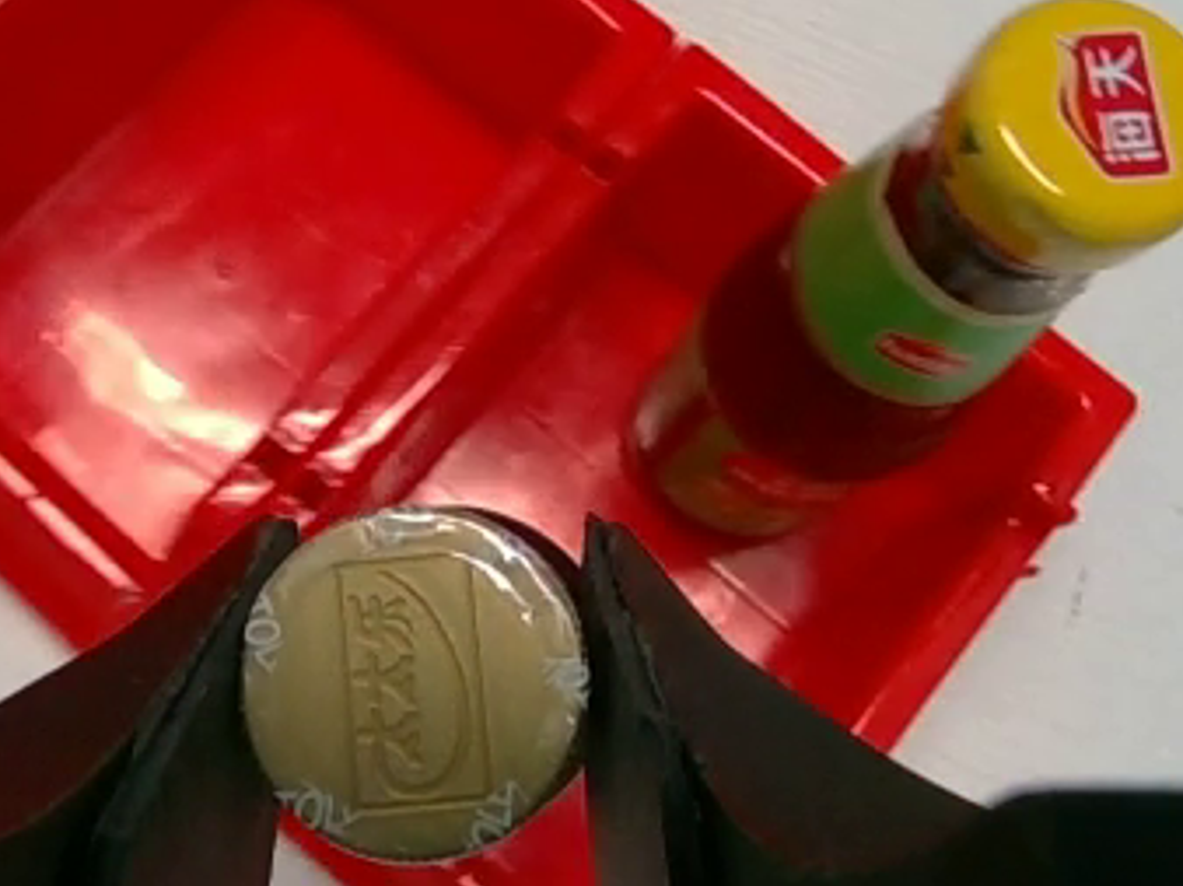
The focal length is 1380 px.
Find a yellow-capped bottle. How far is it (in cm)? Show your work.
Location: (834, 348)
Edges: (844, 174), (1007, 362)
Size in the image = √((1007 − 844)² + (362 − 174)²) = 249 px
Actual size ≈ 3.7 cm
Distance from the camera = focal length × actual size ÷ size in the image = 1380 × 3.7 ÷ 249 = 20.5 cm
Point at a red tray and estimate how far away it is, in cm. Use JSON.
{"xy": [141, 145], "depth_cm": 35.2}
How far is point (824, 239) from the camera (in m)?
0.21
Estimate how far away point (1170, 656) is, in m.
0.34
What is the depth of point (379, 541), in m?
0.11
